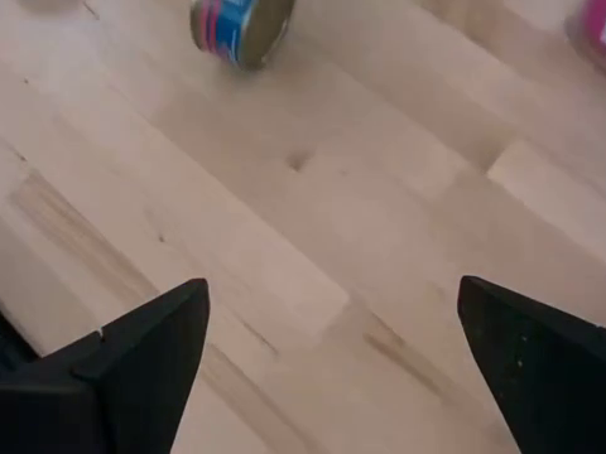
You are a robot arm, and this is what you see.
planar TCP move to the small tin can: Left: 5.4 cm and up: 8.8 cm.
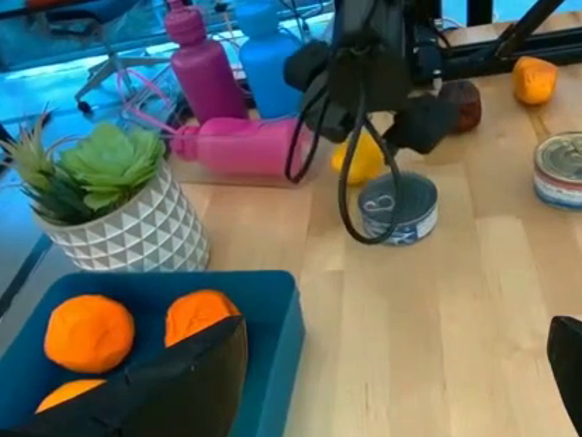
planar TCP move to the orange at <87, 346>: Left: 24.9 cm and down: 16.2 cm.
